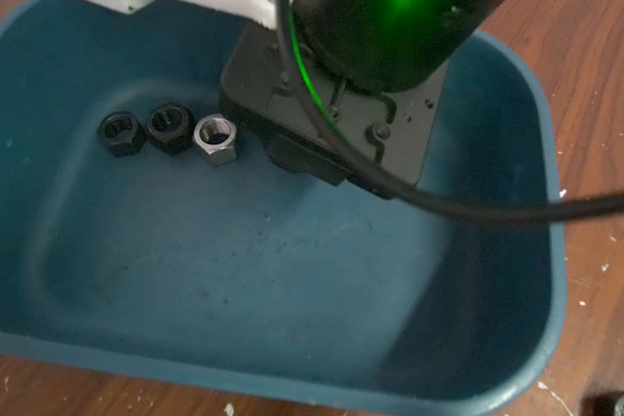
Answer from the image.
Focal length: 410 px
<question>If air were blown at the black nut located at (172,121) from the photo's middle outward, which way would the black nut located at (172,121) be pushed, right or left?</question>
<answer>left</answer>
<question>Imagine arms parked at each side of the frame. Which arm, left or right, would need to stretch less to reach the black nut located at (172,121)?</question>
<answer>left</answer>
